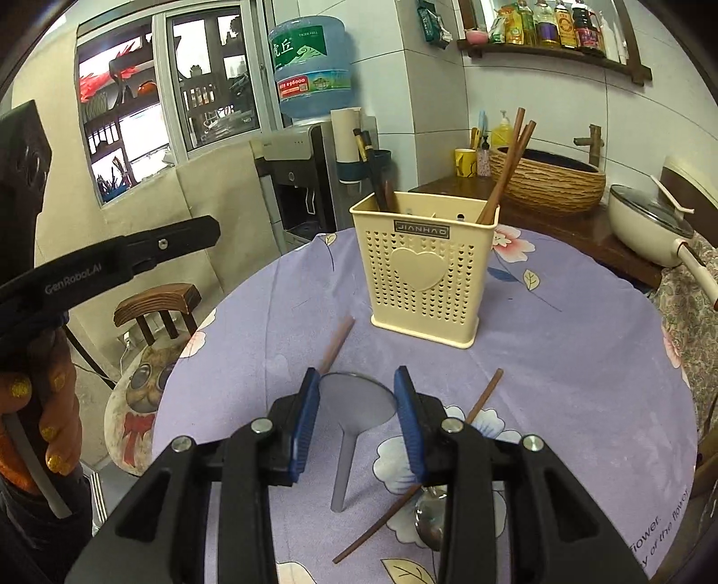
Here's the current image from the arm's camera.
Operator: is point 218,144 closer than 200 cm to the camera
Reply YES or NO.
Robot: YES
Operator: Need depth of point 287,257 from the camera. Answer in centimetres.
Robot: about 52.9 cm
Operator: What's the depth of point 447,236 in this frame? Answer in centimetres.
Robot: about 22.9 cm
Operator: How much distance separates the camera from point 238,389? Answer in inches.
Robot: about 11.6 in
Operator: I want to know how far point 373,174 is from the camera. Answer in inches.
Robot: about 11.1 in
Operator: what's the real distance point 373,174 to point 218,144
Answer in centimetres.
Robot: about 87.6 cm
